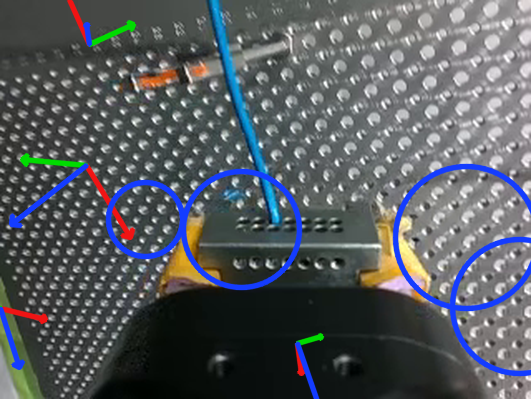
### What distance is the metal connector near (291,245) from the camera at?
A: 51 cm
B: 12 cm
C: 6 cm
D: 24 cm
B

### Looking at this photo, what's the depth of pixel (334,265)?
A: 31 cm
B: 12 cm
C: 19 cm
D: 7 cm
B

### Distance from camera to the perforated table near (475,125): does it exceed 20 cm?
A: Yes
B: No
A

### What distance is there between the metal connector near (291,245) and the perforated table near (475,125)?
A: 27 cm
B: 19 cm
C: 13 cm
A

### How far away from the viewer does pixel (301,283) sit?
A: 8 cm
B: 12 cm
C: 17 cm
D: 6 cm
B

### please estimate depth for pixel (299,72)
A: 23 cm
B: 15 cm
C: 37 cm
C

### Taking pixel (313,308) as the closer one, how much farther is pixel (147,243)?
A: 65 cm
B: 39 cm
B

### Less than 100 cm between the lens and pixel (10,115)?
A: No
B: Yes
B

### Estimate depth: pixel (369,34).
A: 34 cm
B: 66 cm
A

